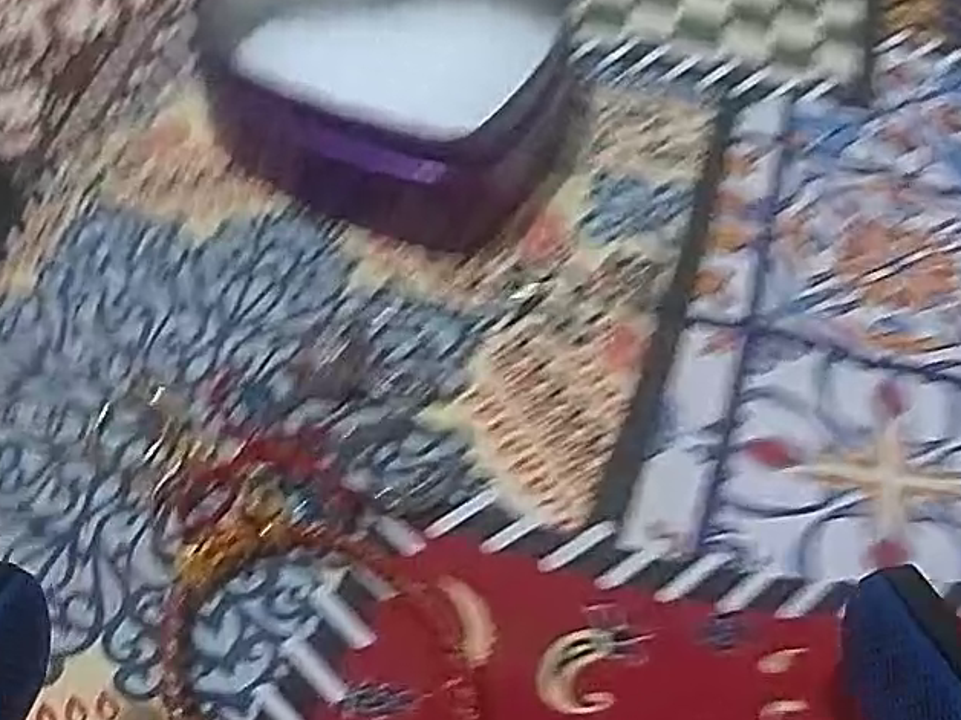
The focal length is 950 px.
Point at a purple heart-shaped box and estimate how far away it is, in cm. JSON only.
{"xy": [403, 84], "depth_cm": 22.9}
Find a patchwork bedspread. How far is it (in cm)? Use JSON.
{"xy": [929, 243], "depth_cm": 20.9}
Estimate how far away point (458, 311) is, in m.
0.204
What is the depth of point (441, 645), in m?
0.140
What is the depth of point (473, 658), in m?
0.138
